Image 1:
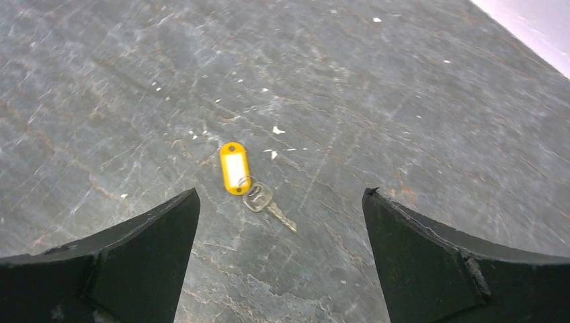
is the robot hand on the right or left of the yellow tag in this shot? Right.
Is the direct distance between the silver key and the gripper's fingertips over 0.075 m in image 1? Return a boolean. True
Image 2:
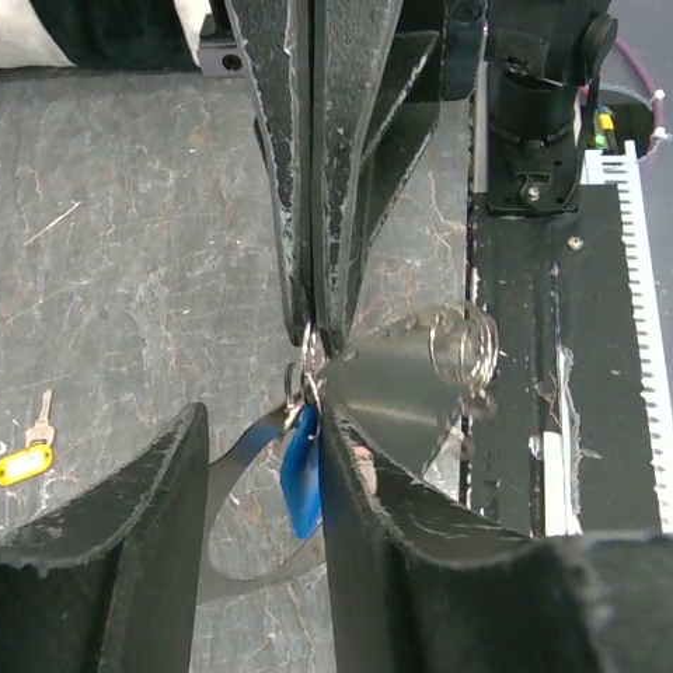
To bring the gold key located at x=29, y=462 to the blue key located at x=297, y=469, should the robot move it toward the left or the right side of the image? Right.
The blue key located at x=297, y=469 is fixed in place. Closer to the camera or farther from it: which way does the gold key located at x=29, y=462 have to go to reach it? Closer.
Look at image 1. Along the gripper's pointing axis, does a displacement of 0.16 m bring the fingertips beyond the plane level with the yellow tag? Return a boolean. True
